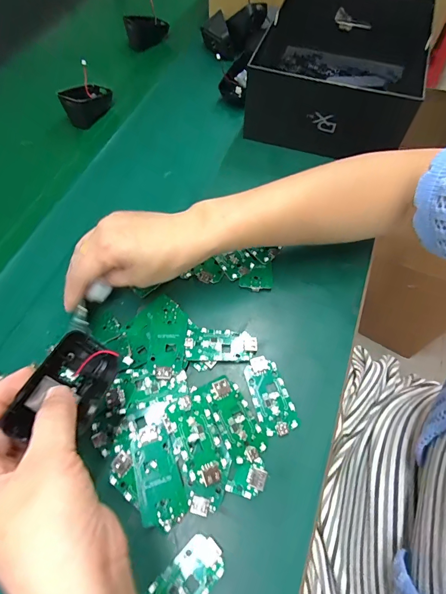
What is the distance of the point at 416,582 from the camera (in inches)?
8.92

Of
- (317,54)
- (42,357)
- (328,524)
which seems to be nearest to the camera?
(42,357)

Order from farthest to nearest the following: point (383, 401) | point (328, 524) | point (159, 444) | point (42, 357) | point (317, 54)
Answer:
point (317, 54)
point (383, 401)
point (328, 524)
point (42, 357)
point (159, 444)

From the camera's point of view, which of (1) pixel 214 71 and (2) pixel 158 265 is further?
(1) pixel 214 71

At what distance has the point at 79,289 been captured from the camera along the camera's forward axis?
279 millimetres

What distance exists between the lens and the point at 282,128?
410 mm

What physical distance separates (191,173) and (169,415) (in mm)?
303

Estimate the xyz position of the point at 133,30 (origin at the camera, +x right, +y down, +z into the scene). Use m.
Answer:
(-0.146, -0.434, 0.553)

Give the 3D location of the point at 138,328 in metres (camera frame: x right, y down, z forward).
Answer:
(-0.077, 0.029, 0.311)

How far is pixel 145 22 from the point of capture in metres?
0.55

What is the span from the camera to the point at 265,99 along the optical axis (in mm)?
387

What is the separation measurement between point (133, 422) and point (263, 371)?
115mm

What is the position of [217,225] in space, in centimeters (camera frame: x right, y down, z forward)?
(-0.4, -5.7, 26.9)

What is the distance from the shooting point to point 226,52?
1.707ft

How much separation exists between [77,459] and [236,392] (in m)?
0.14

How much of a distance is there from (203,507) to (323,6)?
0.67 metres

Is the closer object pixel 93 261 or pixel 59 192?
pixel 93 261

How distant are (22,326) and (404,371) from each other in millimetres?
1121

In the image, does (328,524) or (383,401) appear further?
(383,401)

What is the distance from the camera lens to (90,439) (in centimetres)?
26.6

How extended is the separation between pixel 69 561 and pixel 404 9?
27.34 inches

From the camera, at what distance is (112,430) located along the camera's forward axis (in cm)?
27.3

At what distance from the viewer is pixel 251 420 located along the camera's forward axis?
0.903 ft
